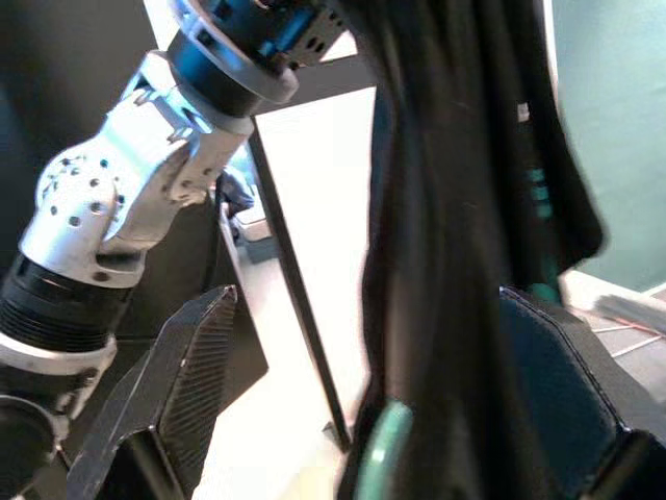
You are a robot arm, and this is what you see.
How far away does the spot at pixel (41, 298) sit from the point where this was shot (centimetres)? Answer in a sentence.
The depth of the spot at pixel (41, 298) is 21.2 centimetres.
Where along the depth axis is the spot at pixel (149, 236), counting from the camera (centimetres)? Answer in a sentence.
The z-distance from the camera to the spot at pixel (149, 236) is 22.4 centimetres.
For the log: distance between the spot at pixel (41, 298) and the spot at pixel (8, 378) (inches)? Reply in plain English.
Straight-line distance, the spot at pixel (41, 298) to the spot at pixel (8, 378): 1.9 inches.
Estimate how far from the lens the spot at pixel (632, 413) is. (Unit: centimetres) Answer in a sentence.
From the lens, the spot at pixel (632, 413) is about 6.7 centimetres away.
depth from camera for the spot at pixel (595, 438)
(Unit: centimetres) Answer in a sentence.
The spot at pixel (595, 438) appears at a camera distance of 6.9 centimetres.
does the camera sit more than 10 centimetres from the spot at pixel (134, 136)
Yes.
